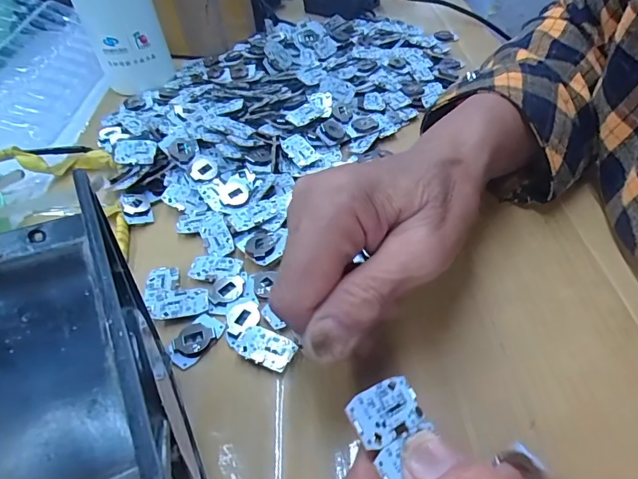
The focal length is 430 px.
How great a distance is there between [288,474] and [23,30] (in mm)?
518

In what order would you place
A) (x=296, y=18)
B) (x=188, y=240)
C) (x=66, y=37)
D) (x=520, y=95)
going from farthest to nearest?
(x=296, y=18)
(x=66, y=37)
(x=188, y=240)
(x=520, y=95)

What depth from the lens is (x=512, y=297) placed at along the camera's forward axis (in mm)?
231

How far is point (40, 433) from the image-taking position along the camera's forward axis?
9.2 centimetres

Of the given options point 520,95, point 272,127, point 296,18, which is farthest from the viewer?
point 296,18

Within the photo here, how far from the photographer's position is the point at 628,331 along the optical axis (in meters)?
0.213

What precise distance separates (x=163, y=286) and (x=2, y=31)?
381 millimetres

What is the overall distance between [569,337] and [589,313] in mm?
19

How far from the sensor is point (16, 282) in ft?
0.434

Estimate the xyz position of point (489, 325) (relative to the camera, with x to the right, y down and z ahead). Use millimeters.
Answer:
(90, 45, 222)

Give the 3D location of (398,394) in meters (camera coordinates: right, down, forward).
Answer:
(0.029, 0.056, 0.155)

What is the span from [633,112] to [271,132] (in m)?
0.238

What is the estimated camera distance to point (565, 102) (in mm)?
250

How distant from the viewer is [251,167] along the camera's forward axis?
318 mm

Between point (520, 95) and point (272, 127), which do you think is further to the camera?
point (272, 127)

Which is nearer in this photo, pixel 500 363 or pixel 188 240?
pixel 500 363

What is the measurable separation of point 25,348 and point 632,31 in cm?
28.8

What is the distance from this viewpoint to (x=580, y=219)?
26.5 cm

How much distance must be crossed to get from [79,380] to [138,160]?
24.9 centimetres

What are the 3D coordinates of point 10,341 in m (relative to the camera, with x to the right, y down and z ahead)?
(-0.067, 0.022, 0.100)

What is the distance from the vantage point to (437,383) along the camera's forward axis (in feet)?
0.679

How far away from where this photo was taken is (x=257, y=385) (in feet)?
0.708

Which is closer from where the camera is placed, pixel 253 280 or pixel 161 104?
pixel 253 280
